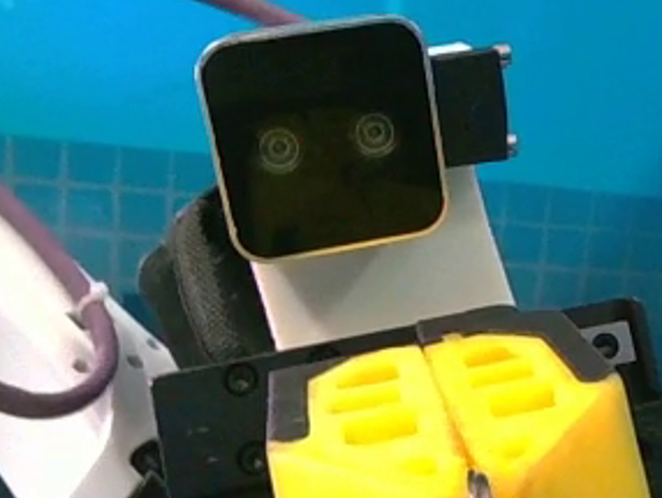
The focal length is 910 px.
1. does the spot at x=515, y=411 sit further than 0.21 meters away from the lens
No.
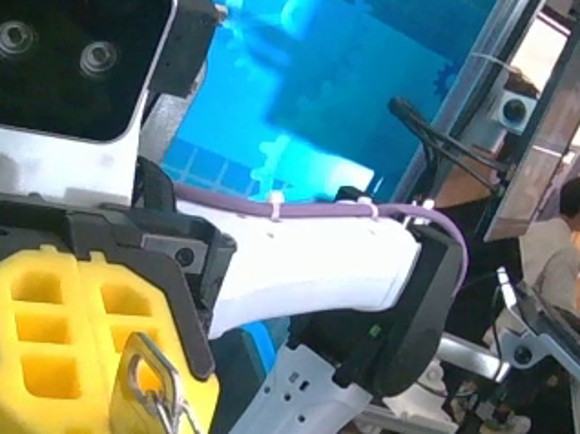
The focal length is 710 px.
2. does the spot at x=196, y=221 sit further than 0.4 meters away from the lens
No.
